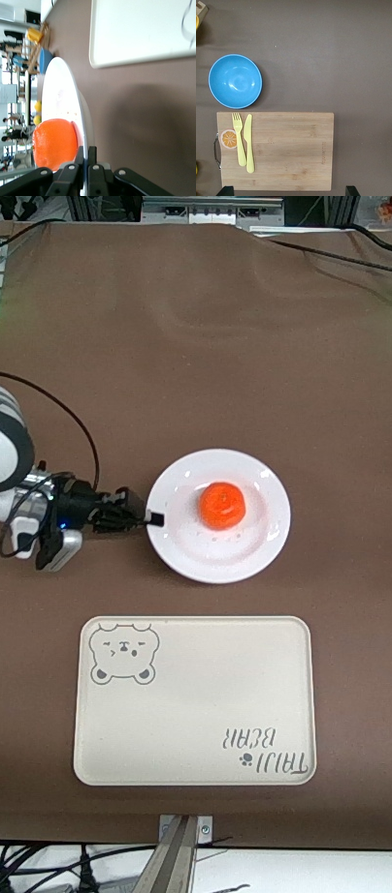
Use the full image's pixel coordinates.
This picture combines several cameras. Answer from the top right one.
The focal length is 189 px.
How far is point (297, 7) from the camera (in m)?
0.493
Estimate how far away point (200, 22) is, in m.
0.490
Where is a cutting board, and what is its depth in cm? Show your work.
Pixel: (286, 146)
Endpoints: (220, 150), (332, 151)
Size in pixels = √((332 − 220)² + (151 − 150)²) = 112 px
Actual size ≈ 32.3 cm
Distance = focal length × actual size ÷ size in pixels = 189 × 32.3 ÷ 112 = 54.5 cm
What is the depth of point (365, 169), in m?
0.567
